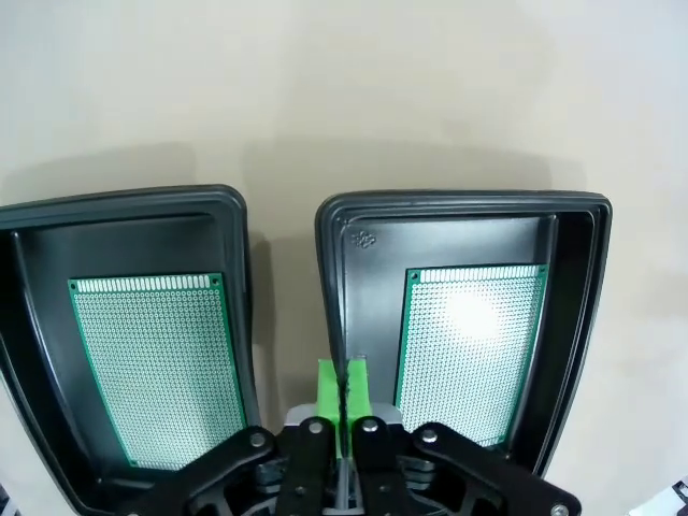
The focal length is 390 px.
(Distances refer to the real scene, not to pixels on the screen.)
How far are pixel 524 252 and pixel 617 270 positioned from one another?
0.307 ft

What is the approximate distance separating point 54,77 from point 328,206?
14.3 cm

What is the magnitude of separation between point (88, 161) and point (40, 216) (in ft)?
0.12

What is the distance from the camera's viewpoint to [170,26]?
129 millimetres

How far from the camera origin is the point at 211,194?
12.0 cm

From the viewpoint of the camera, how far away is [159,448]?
0.606 ft

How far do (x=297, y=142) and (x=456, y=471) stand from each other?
13.1cm

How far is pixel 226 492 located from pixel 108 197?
103 millimetres

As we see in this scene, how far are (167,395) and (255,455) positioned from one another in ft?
0.35

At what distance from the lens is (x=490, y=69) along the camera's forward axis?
0.15 meters

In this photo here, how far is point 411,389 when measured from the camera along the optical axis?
0.17 m

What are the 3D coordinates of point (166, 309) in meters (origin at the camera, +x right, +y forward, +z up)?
(-0.080, 0.160, -0.021)

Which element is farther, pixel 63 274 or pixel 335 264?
pixel 63 274

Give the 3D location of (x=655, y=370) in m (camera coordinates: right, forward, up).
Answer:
(0.254, 0.235, -0.088)

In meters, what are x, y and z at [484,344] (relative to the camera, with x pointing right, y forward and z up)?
(0.066, 0.174, -0.039)

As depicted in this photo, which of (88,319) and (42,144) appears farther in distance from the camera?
(88,319)

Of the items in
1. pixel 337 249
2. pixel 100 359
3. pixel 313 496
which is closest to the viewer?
pixel 313 496

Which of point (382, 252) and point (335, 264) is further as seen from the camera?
point (382, 252)

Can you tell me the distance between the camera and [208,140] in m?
0.15

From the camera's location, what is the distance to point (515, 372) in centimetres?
18.8

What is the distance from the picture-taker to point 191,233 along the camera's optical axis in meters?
0.15

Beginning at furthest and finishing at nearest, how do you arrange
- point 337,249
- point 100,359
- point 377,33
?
point 100,359 → point 377,33 → point 337,249

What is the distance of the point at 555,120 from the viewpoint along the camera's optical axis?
0.542 ft
